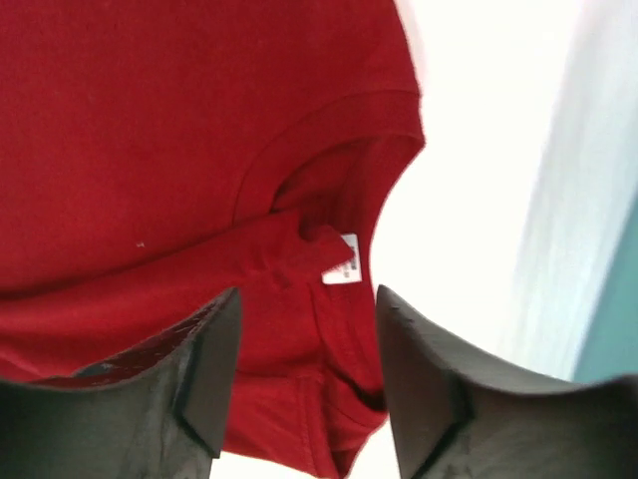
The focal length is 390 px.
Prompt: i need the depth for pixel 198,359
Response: approximately 91 millimetres

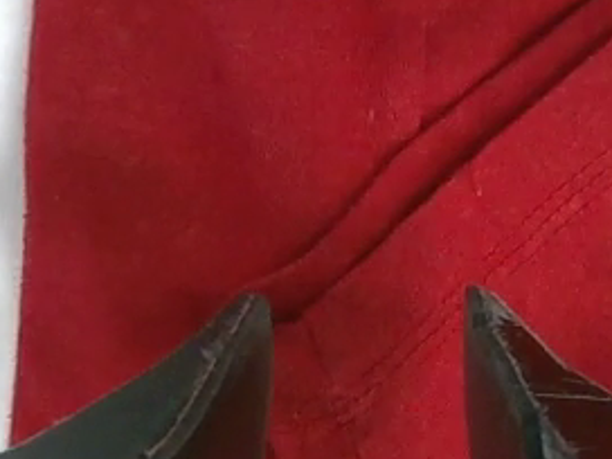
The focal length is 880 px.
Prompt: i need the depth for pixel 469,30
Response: approximately 171 millimetres

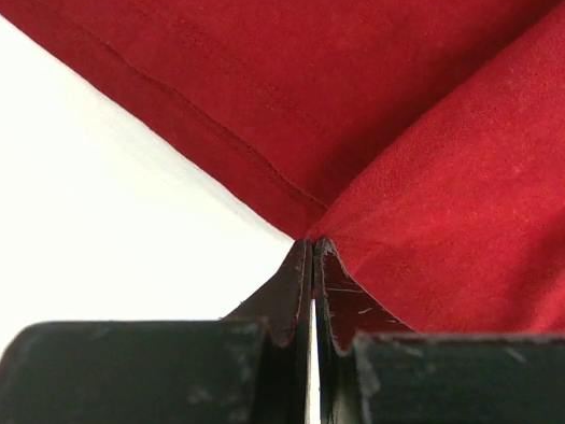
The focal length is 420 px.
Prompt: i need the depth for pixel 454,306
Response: approximately 183 millimetres

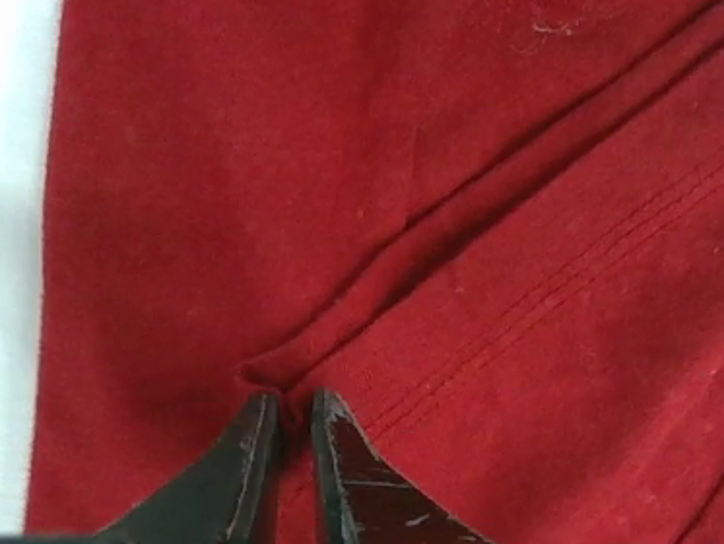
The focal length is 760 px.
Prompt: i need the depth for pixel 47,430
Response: approximately 151 millimetres

